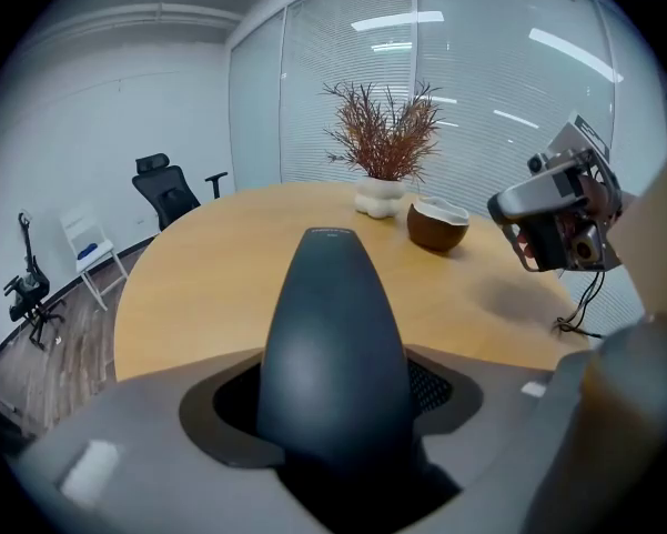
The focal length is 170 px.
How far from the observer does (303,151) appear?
1.176 meters

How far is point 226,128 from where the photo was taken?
1.582 metres

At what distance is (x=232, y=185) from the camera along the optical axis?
80.31 inches

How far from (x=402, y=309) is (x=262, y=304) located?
0.134m

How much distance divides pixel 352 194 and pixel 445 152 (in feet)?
2.096

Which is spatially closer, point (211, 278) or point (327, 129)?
point (211, 278)

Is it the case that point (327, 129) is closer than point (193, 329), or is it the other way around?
point (193, 329)

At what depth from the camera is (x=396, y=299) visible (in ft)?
0.525

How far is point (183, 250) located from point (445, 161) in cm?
108.5

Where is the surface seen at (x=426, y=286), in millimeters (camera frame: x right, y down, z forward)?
(106, 23, 175)

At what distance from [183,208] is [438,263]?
6.125ft

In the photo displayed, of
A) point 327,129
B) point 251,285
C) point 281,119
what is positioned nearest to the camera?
point 251,285

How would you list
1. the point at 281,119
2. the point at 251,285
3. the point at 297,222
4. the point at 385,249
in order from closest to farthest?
the point at 251,285 < the point at 385,249 < the point at 297,222 < the point at 281,119

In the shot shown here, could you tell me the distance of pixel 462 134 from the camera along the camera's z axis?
571 mm

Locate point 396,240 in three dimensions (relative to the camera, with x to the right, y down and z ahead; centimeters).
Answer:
(10.5, -4.4, 26.5)

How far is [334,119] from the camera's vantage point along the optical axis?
91.0cm

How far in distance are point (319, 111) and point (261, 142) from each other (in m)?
0.790

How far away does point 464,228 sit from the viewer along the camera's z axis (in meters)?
0.205

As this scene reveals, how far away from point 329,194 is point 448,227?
1.305 feet

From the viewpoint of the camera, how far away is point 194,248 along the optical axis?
22.4cm

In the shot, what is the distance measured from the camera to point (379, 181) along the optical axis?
298 mm

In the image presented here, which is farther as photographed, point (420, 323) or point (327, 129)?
point (327, 129)

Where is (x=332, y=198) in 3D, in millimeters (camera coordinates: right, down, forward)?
(-4, -206, 479)
